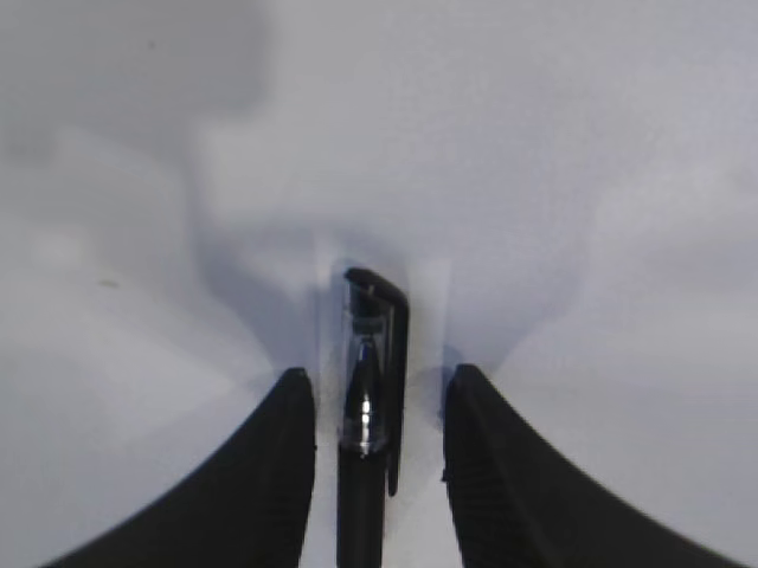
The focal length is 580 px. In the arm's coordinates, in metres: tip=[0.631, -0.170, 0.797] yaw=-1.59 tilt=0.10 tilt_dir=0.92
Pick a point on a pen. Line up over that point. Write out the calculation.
Pen: at (377, 304)
Going straight down, the gripper lands at: (375, 382)
Offset right in the picture ≈ 0.001 m
Offset up in the picture ≈ 0.019 m
Picture right, in the arm's axes = (cos(yaw), sin(yaw)) = (cos(-1.59), sin(-1.59)) = (-0.019, -1.000)
Picture up, in the arm's axes = (-sin(yaw), cos(yaw)) = (1.000, -0.019)
Move = offset right × picture right + offset up × picture up = 0.001 × (-0.019, -1.000) + 0.019 × (1.000, -0.019) = (0.019, -0.001) m
Goal = tip + move = (0.631, -0.170) + (0.019, -0.001) = (0.650, -0.171) m
Distance to move = √(0.019² + (-0.001)²) = 0.019 m
Lined up already (within 0.02 m)? 0.019 < 0.02, so yes
